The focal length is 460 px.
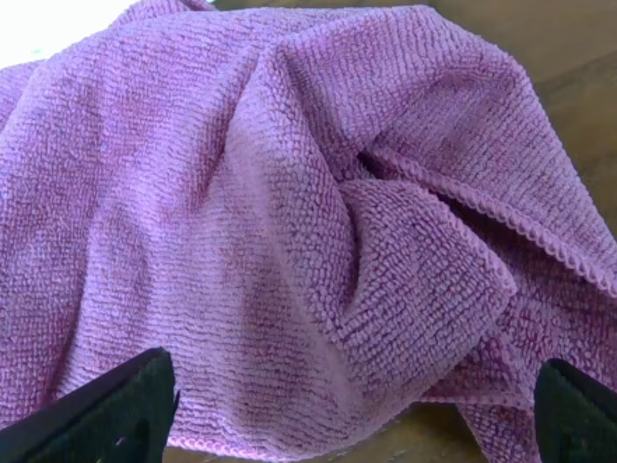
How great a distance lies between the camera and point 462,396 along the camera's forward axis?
0.338 feet

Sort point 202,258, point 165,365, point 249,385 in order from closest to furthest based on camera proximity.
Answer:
point 165,365 → point 249,385 → point 202,258

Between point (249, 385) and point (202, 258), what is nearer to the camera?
point (249, 385)

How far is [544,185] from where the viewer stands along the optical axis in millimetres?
108

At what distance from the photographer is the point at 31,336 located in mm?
144

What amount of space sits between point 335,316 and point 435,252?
27mm

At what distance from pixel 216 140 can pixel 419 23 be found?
0.069 meters

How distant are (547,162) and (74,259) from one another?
143 millimetres

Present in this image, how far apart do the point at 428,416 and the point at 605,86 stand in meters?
0.114

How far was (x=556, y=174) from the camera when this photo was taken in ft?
0.353

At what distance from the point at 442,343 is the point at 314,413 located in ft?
0.118

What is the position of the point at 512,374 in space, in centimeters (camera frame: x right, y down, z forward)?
(4.6, 3.2, 9.8)

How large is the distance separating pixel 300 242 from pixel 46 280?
89 millimetres

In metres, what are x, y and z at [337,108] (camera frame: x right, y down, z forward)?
(0.008, -0.034, 0.124)

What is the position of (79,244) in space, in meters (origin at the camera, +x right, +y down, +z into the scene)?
(-0.073, 0.004, 0.153)

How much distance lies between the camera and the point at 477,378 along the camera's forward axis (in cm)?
10.1

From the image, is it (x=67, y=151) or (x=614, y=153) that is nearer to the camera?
(x=614, y=153)

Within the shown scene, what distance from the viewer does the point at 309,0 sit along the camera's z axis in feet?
0.583

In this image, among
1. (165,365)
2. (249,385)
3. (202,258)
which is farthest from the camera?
(202,258)

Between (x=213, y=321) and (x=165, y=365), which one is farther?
(x=213, y=321)

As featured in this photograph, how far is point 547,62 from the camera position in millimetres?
140

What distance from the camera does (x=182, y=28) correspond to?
5.58 inches

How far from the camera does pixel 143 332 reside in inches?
5.63
